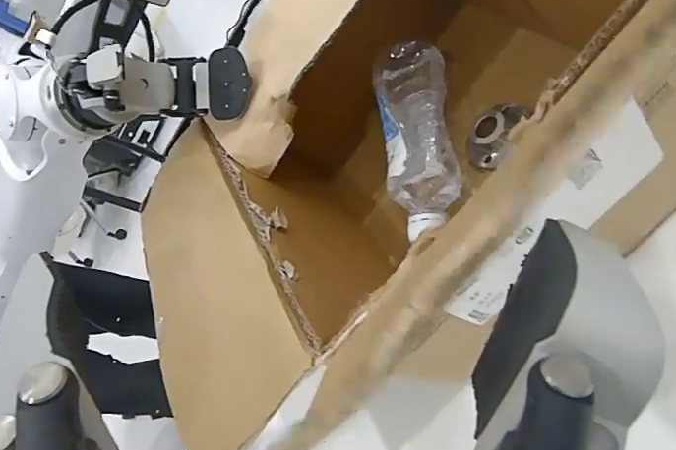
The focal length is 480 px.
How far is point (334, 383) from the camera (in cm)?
22.8
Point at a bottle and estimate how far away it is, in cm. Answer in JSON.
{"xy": [422, 178], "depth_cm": 38.5}
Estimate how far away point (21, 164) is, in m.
0.486
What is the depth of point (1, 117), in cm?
47.0
